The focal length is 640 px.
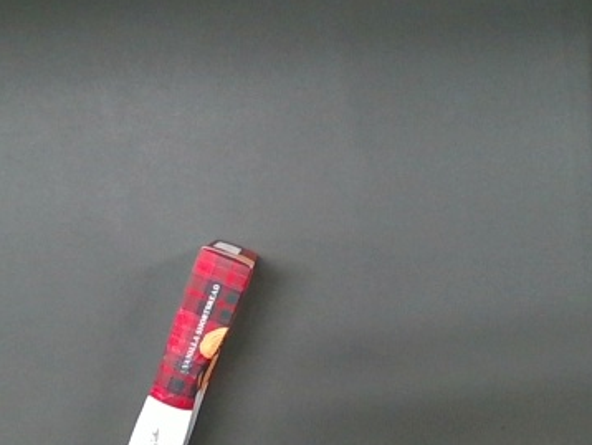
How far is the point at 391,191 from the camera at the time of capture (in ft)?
1.840

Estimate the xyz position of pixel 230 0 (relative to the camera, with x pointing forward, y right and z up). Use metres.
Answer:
(0.552, -0.056, 0.184)

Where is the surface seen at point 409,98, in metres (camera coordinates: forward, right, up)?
(0.560, 0.094, 0.103)

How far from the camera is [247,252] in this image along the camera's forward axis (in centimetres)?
55.0

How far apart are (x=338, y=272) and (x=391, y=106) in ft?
0.480

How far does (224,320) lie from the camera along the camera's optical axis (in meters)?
0.481

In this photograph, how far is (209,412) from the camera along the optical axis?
0.558m

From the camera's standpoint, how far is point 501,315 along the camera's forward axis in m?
0.567

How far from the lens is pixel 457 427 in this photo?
1.867 ft

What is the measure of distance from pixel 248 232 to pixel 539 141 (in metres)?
0.257

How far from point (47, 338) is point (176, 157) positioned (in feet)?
0.647

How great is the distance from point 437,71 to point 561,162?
0.130 m

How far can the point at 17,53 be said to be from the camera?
546mm

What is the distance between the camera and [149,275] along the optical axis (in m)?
0.553

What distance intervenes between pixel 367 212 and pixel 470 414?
0.201 m

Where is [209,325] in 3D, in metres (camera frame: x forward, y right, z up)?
(0.477, -0.066, -0.078)

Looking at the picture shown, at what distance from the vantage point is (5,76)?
21.47 inches

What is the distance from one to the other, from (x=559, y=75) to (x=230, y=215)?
0.298 meters
